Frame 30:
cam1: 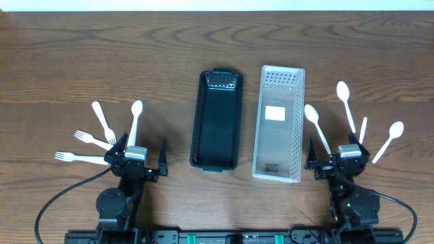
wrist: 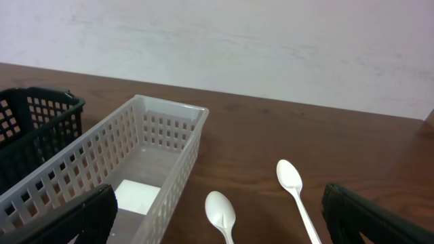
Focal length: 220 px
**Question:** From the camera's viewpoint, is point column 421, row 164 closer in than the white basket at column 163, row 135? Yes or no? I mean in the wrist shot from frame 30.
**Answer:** no

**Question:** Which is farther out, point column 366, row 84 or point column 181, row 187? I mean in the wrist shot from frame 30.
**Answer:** point column 366, row 84

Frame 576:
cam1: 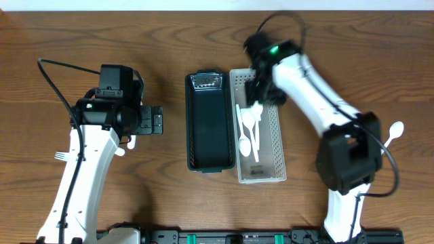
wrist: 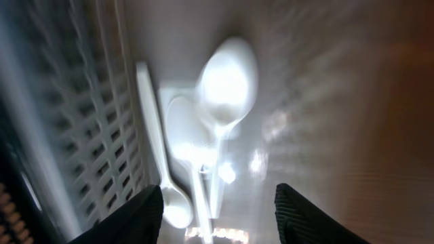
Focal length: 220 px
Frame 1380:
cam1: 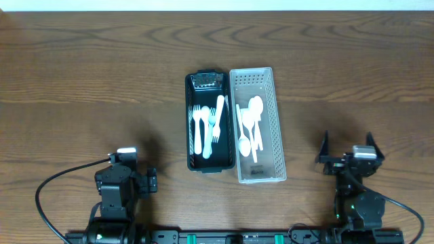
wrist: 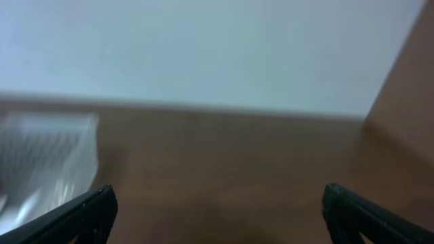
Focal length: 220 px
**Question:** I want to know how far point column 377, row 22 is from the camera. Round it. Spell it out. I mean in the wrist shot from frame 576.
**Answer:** fourteen centimetres

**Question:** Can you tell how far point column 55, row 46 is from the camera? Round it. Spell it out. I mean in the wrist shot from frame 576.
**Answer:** nine centimetres

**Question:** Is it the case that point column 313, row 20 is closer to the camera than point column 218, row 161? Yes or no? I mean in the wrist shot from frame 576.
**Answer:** yes

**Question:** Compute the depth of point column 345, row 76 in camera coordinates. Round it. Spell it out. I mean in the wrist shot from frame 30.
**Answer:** fifty-seven centimetres

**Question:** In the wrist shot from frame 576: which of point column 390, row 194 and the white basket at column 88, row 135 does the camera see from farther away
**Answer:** point column 390, row 194

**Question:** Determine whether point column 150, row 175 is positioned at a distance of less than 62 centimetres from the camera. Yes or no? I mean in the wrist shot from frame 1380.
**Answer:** yes

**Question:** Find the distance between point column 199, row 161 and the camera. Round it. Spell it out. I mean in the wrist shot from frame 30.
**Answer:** thirty-seven centimetres

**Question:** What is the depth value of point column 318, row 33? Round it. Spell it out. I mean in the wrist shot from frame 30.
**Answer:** fifty-two centimetres

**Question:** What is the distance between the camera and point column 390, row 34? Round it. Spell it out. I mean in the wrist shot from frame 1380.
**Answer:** fifty-eight centimetres

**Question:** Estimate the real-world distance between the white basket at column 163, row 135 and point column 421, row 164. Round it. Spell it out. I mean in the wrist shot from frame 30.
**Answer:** fifty centimetres

